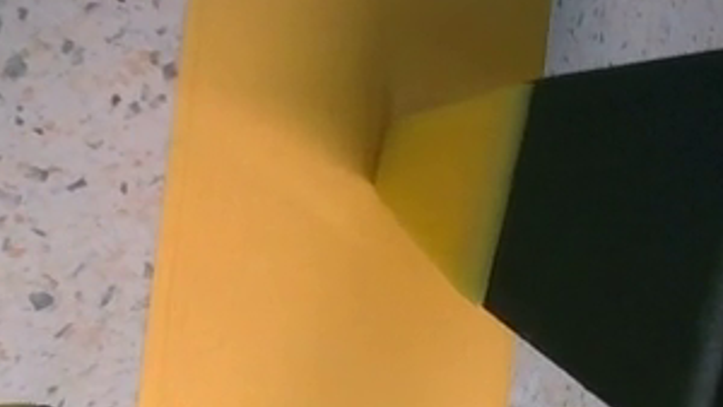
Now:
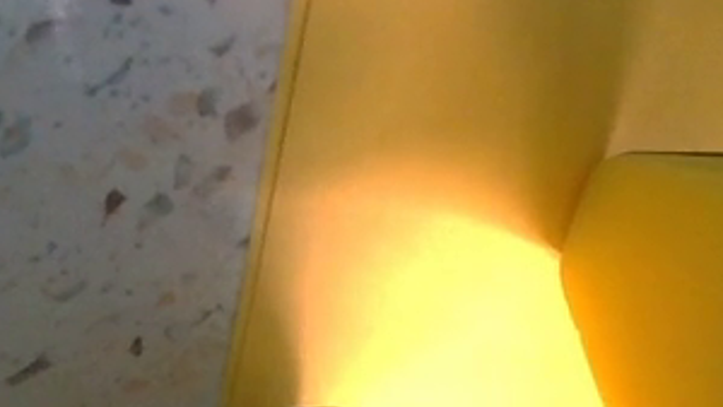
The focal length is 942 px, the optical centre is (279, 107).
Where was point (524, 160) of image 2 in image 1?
[313, 124]
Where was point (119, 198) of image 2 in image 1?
[118, 98]
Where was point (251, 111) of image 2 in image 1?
[174, 67]
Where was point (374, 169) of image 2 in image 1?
[234, 112]
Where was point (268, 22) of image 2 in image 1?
[180, 22]
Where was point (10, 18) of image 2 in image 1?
out of view
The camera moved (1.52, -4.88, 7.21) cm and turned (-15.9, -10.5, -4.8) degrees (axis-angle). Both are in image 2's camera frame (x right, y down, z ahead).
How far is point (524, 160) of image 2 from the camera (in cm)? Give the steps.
Same point in image 1: (313, 124)
Lens distortion: small
Corrected for the turn = (313, 124) rotated by (15.9, 10.5, 4.8) degrees = (504, -136)
Shift in y = -136 - 160 = -296 px
Pixels from centre = -136 - 107 = -243 px
Depth = (focal length * move down - pixels from centre * move ahead) / shift = (942 * (-4.88) - (-243) * 7.21) / (-296) = (-4596.96 - (-1752.03)) / (-296) = -2844.93 / (-296) = 9.6 cm
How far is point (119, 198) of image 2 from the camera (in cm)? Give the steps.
Same point in image 1: (118, 98)
Lens distortion: small
Corrected for the turn = (118, 98) rotated by (15.9, 10.5, 4.8) degrees = (303, -176)
Shift in y = -176 - 198 = -374 px
Pixels from centre = -176 - 107 = -283 px
Depth = (focal length * move down - pixels from centre * move ahead) / shift = (942 * (-4.88) - (-283) * 7.21) / (-374) = (-4596.96 - (-2040.43)) / (-374) = -2556.53 / (-374) = 6.8 cm
